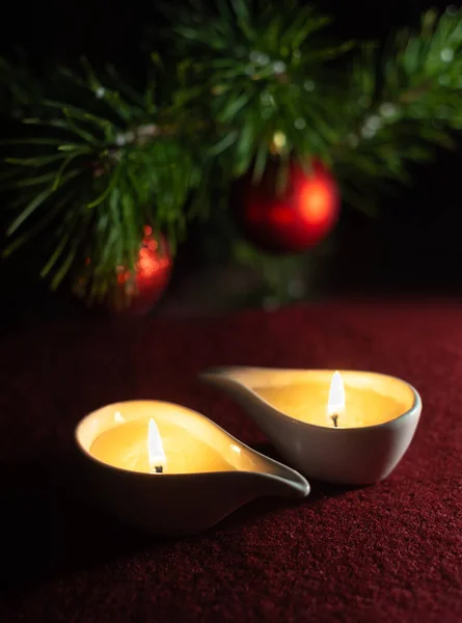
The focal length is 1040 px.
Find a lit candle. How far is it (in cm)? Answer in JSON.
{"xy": [328, 417], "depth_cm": 51.4}
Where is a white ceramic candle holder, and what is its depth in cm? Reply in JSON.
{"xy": [189, 486], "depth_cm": 44.7}
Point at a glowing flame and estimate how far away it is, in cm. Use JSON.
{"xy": [335, 398], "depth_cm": 51.2}
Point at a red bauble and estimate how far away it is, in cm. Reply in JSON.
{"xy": [289, 208], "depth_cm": 68.9}
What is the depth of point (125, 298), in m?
0.676
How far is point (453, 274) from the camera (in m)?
0.842
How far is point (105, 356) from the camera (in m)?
0.673
